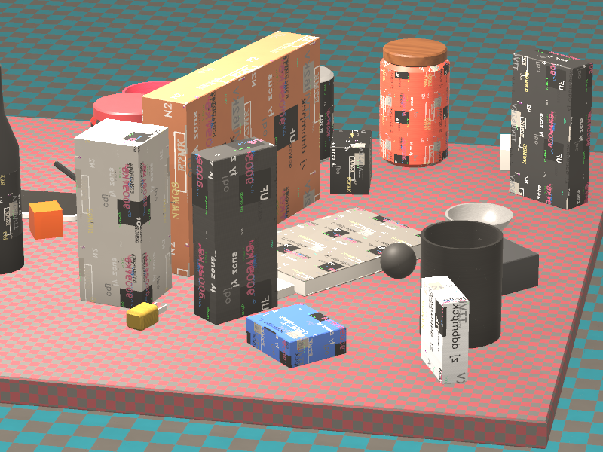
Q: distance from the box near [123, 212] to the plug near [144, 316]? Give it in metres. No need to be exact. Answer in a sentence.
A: The Euclidean distance from the box near [123, 212] to the plug near [144, 316] measures 0.1 m.
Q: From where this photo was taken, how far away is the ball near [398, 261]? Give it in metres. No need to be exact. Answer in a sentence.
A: The ball near [398, 261] sits 2.7 m from the camera.
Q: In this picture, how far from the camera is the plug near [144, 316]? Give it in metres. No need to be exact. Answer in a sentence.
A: The image puts the plug near [144, 316] at a depth of 2.6 m.
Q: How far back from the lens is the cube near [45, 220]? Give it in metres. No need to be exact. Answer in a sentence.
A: Judging by eye, the cube near [45, 220] is 2.9 m from the camera.
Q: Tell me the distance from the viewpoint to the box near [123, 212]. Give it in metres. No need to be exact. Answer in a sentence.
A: The box near [123, 212] appears at a camera distance of 2.6 m.
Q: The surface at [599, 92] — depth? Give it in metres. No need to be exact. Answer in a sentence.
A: The depth of the surface at [599, 92] is 5.9 m.
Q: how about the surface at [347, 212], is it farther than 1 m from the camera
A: yes
